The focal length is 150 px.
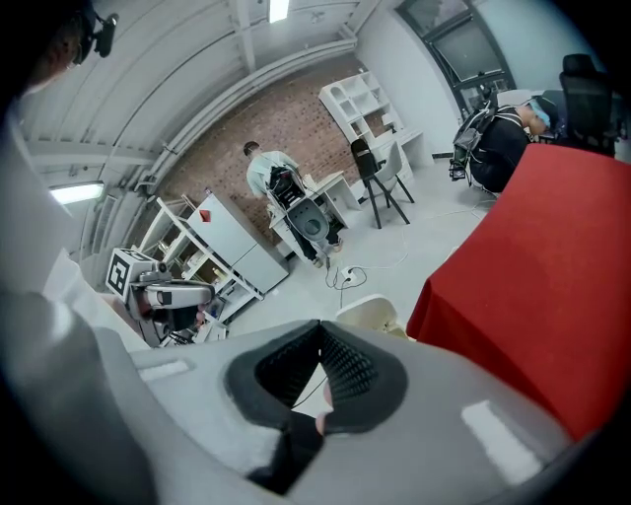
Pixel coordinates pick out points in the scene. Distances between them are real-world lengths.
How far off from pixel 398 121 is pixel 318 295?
304.3cm

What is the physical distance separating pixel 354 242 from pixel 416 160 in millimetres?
2054

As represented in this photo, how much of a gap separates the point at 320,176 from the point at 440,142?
84.95 inches

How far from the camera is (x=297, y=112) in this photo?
5.978 ft

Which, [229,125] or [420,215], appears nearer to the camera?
[420,215]

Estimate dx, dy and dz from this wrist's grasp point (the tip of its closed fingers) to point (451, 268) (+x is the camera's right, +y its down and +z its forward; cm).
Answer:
(18.8, -2.5, 5.8)

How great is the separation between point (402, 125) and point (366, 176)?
1214 millimetres

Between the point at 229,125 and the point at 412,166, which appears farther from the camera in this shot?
the point at 412,166

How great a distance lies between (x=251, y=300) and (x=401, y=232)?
243.7 cm

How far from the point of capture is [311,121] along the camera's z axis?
1923mm

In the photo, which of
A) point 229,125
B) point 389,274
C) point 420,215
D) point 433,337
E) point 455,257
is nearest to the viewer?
point 455,257

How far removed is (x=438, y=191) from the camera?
147.2 centimetres

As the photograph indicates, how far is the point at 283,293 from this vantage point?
1917mm

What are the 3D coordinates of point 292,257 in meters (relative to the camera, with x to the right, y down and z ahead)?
(-0.471, 0.171, 2.582)

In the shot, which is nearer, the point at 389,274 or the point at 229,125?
the point at 389,274

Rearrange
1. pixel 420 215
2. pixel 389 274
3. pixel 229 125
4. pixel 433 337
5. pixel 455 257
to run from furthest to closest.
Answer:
pixel 229 125
pixel 420 215
pixel 389 274
pixel 433 337
pixel 455 257

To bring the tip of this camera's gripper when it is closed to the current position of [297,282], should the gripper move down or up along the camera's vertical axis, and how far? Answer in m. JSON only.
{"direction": "down", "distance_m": 0.401}

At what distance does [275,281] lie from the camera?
2139mm

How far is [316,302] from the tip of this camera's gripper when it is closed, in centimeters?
141.6

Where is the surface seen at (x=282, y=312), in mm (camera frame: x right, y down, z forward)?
(-428, 748, 1633)

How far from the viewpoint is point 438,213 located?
1.253 meters

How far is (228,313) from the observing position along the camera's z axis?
2.099 m

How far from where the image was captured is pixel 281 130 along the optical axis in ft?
6.184

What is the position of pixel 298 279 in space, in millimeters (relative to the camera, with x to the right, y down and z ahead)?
(-279, 422, 1957)

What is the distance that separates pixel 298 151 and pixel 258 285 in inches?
84.45

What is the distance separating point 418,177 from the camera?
2004 millimetres

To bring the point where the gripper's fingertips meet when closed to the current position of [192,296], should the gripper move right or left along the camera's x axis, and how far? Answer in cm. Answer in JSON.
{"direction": "left", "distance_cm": 17.8}
